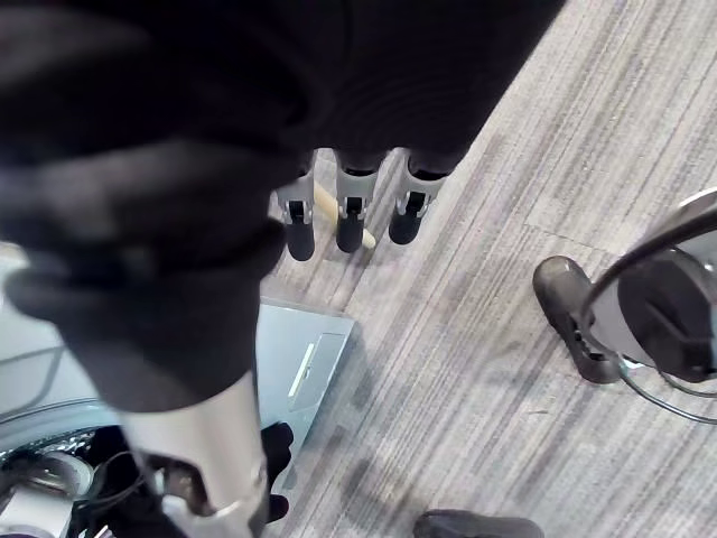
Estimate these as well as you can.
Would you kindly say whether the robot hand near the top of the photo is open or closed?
The hand looks open, as its visible fingers are extended rather than curled into a fist.
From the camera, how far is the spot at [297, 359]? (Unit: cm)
It's 50.8 centimeters away.
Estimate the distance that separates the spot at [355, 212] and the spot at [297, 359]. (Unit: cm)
Around 38.4 centimeters, point to point.
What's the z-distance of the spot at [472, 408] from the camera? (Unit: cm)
The spot at [472, 408] sits about 55.0 centimeters away.
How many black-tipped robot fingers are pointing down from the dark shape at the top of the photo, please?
Three fingers
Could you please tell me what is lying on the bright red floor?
The floor is actually grey with a streaky striped pattern, not bright red.
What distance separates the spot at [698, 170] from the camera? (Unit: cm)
46.1 centimeters.
